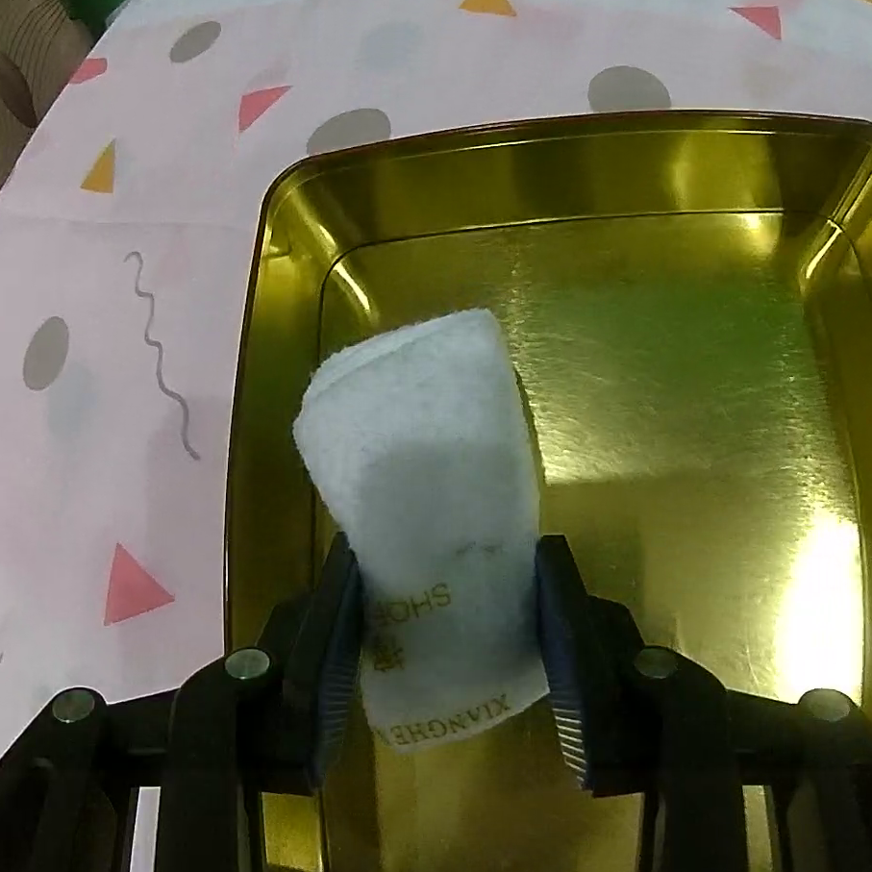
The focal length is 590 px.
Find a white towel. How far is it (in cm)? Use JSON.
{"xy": [411, 426], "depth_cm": 11.0}
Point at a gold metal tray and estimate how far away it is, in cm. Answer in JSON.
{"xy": [736, 313], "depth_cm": 15.7}
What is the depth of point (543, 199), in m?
0.16
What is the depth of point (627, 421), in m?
0.15
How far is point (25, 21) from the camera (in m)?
0.30
